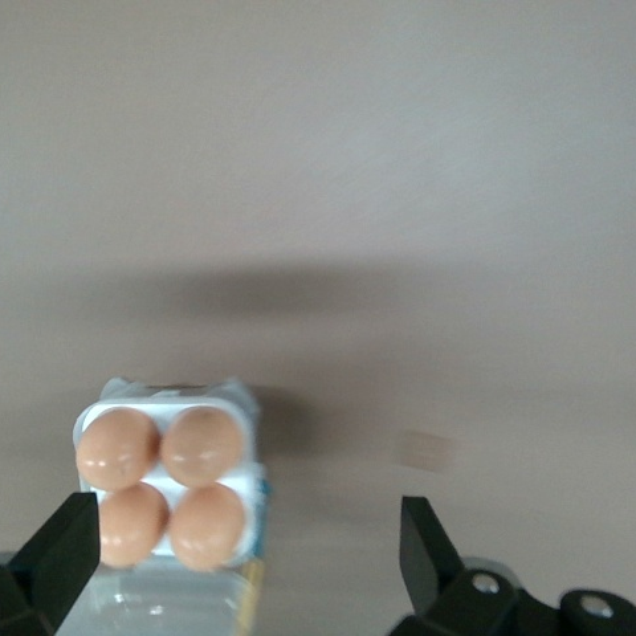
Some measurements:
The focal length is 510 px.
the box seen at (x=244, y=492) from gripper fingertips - 12.5 centimetres.
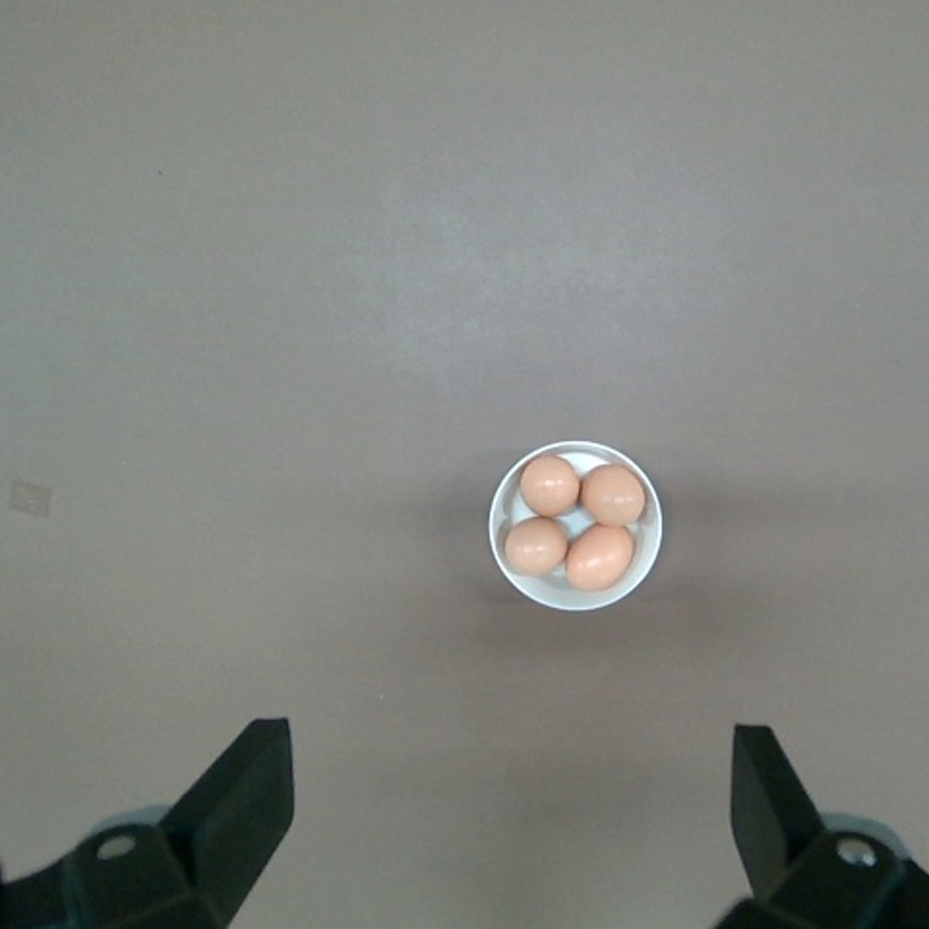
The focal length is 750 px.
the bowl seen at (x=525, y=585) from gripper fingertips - 36.4 centimetres.
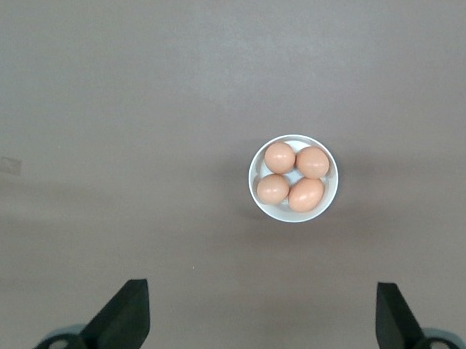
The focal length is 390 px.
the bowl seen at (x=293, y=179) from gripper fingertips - 37.9 centimetres.
